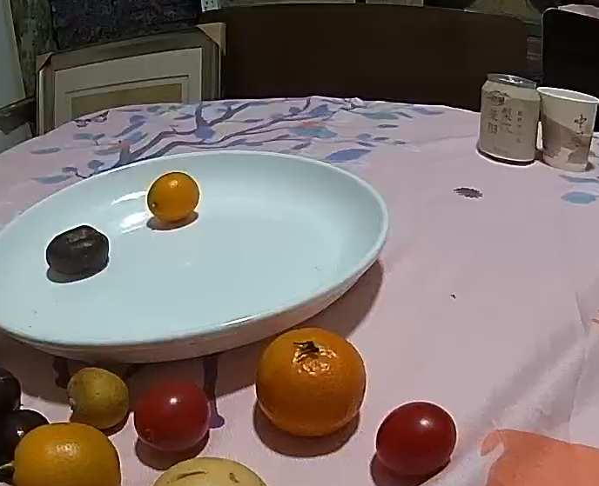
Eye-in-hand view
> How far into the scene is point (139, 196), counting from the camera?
42 cm.
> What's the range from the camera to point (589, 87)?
119 cm.
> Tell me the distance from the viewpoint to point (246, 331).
23 cm.
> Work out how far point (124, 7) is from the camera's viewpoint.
161 cm.
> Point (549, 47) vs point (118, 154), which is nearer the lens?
Point (118, 154).
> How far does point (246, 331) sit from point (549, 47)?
130 cm.
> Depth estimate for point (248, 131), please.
65 cm.
